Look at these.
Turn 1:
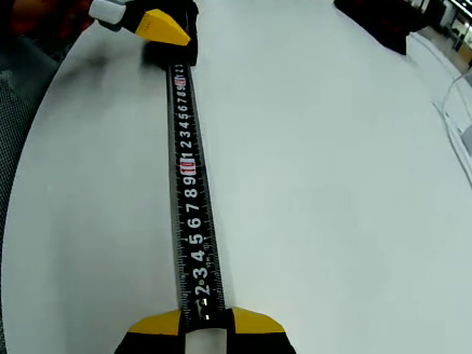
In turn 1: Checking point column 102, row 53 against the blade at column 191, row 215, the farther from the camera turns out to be point column 102, row 53.
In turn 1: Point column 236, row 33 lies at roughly 0.27 metres from the camera.
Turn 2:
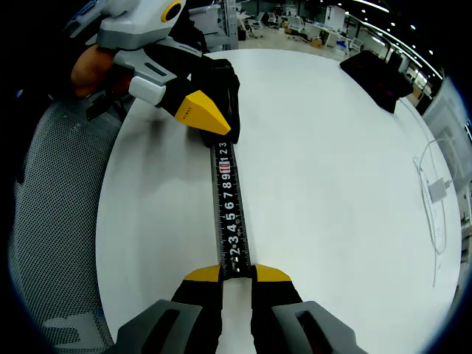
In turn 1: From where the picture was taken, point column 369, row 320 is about 0.12 metres away.
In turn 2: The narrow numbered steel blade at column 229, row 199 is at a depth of 0.13 metres.
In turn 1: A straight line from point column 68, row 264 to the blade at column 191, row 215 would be 0.10 metres long.
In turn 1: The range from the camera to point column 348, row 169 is 0.18 metres.
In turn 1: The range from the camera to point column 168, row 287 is 0.12 metres.
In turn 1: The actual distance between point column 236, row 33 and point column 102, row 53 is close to 0.19 metres.
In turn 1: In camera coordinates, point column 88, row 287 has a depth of 0.12 metres.
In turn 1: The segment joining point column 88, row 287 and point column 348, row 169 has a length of 0.22 metres.
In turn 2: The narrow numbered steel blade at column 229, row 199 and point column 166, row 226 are 0.07 metres apart.
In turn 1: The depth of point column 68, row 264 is 0.12 metres.
